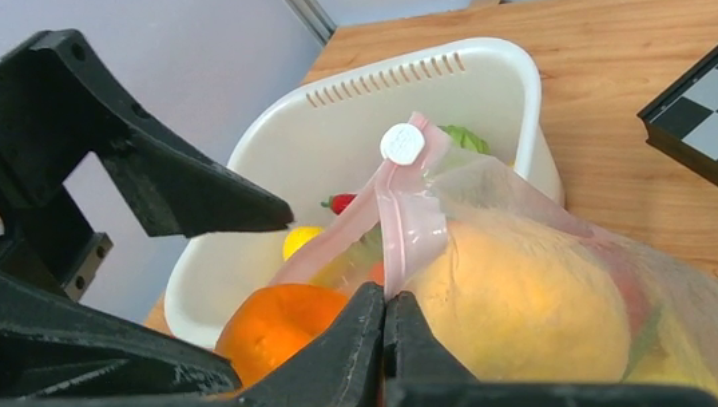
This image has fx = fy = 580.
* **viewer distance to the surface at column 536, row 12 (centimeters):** 71.7
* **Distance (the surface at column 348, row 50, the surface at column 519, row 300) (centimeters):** 83.8
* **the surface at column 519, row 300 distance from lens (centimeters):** 15.4
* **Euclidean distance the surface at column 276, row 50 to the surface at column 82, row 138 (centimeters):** 76.6
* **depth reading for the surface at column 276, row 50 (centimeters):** 98.9
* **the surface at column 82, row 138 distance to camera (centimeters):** 25.8
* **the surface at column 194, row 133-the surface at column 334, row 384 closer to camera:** surface at column 334, row 384
